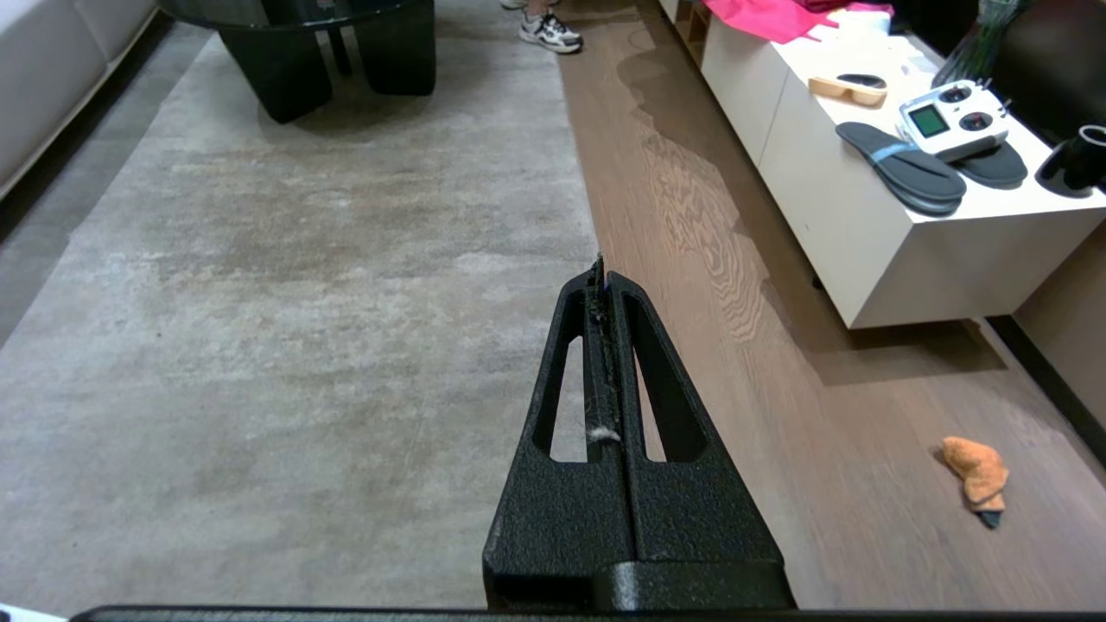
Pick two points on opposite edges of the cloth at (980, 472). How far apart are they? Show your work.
Real size ≈ 8.1 cm
Edge pixels: (962, 482), (1002, 461)
Size in pixels = sqrt((1002 - 962)^2 + (482 - 461)^2) = 45 px
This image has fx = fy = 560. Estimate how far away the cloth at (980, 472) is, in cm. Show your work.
Depth = focal length * real size / size in pixels = 560 * 8.1 / 45 = 100.8 cm
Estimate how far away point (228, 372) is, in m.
1.22
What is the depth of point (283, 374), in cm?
121.9
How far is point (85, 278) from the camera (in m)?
1.41
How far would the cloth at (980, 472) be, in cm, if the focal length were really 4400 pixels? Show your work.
Depth = focal length * real size / size in pixels = 4400 * 8.1 / 45 = 792.0 cm
